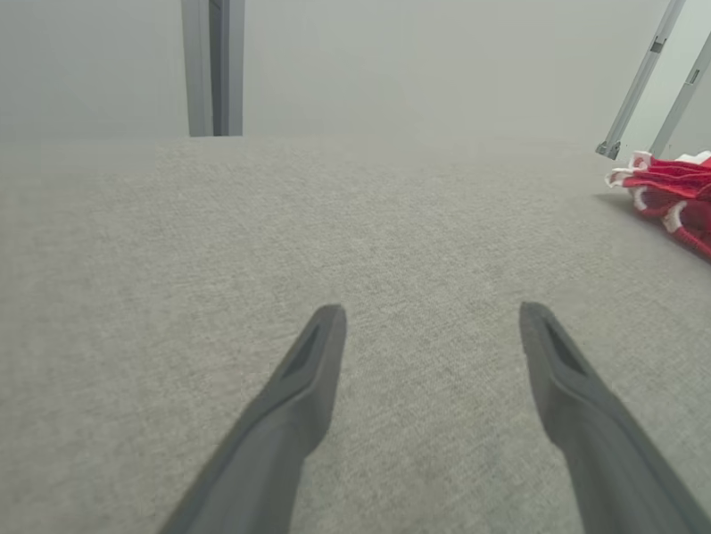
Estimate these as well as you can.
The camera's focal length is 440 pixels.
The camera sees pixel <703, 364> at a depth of 170 mm.
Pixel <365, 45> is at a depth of 627 mm.
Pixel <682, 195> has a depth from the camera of 266 mm.
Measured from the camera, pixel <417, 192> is 267 mm away.
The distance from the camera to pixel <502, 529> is 108 mm.
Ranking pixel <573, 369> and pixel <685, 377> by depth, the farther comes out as pixel <685, 377>.
